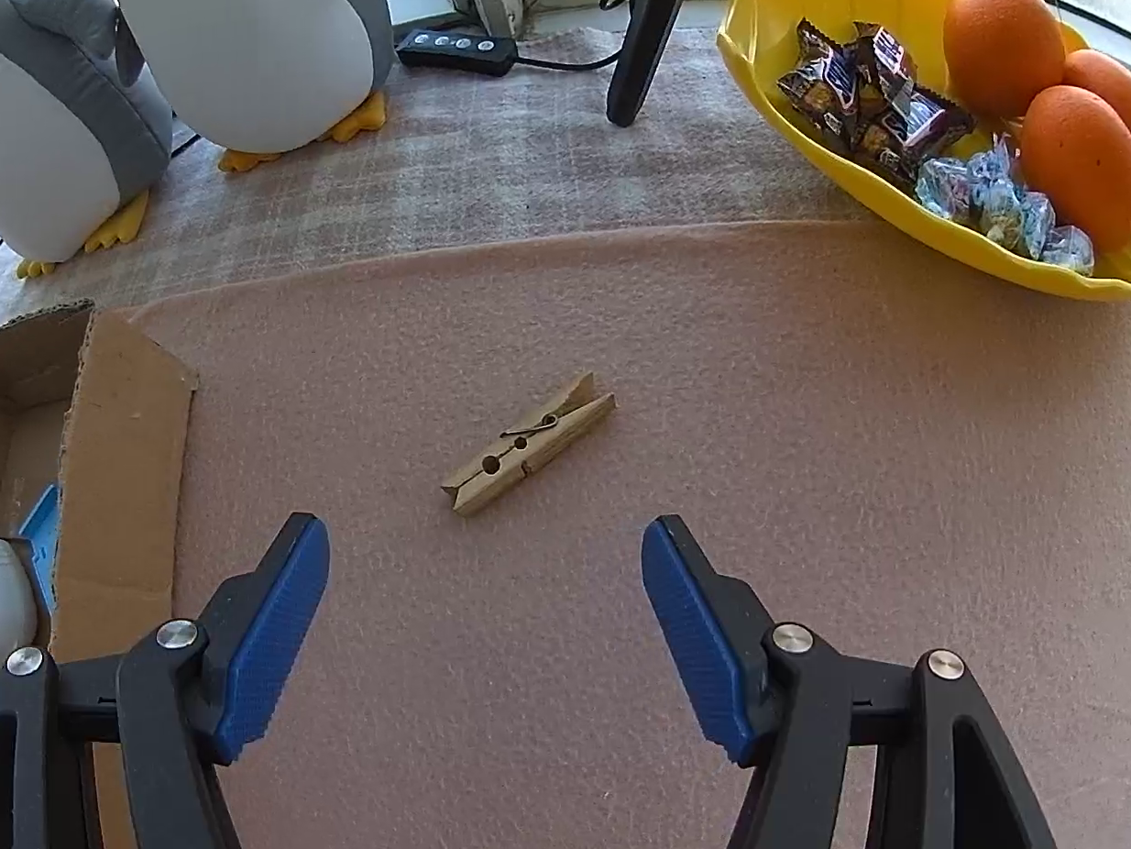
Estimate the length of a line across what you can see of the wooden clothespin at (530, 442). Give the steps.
True size ≈ 5.6 cm
Edges: (454, 503), (594, 393)
Size in the image = √((594 - 454)² + (503 - 393)²) = 178 px
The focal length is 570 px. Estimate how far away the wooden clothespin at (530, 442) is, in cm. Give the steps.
Distance from the camera = focal length · true size / size in the image = 570 · 5.6 / 178 = 17.9 cm
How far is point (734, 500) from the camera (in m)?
0.158
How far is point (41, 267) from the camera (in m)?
0.314
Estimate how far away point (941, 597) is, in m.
0.124
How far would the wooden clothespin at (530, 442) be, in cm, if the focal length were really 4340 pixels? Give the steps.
Distance from the camera = focal length · true size / size in the image = 4340 · 5.6 / 178 = 136.5 cm
